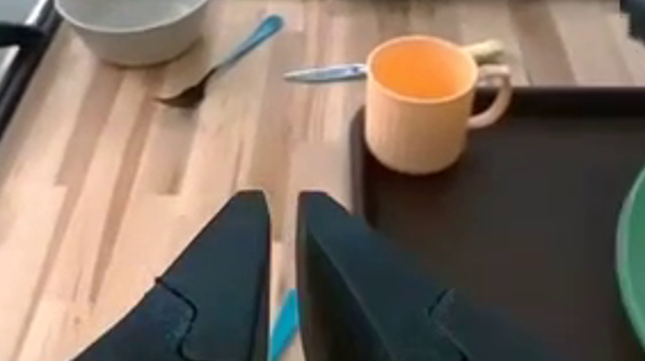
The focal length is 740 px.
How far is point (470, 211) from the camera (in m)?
0.598
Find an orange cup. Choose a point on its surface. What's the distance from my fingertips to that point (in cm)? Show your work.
Where the fingertips would meet: pixel (291, 231), depth: about 11.0 cm
Orange cup: pixel (428, 74), depth: about 63.2 cm
Forward = object depth - fingertip depth = 63.2 - 11.0 = 52.2 cm
Right of the fingertips: about 16.6 cm
Down from the fingertips: about -4.3 cm
Distance = sqrt(forward^2 + right^2 + down^2) = sqrt(52.2^2 + 16.6^2 + (-4.3)^2) = 54.9 cm
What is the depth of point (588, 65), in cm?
72.8
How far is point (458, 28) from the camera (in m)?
0.789
